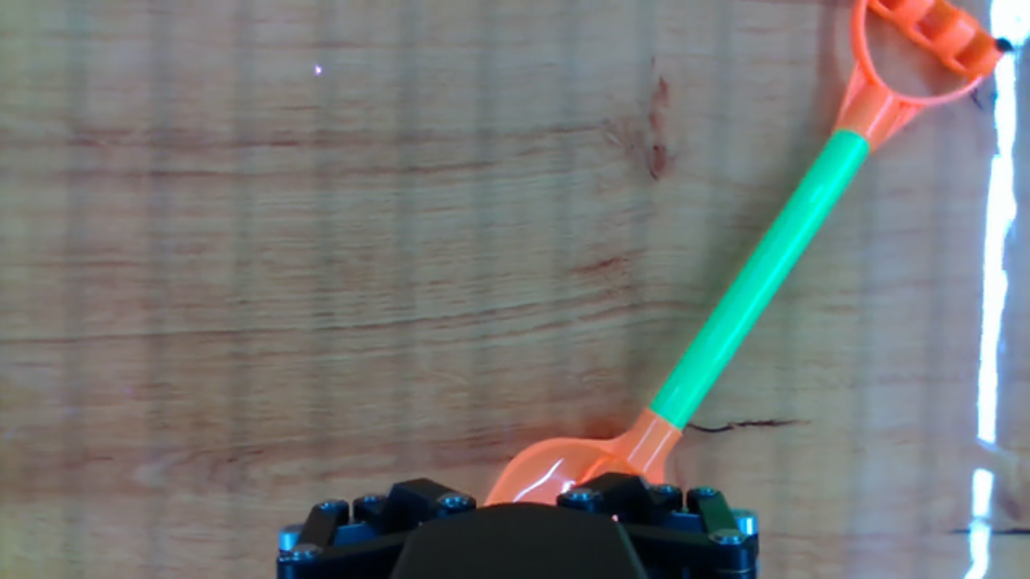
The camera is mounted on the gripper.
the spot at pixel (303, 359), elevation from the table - 0.000 m.
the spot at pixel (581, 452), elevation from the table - 0.026 m.
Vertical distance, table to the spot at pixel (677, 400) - 0.022 m.
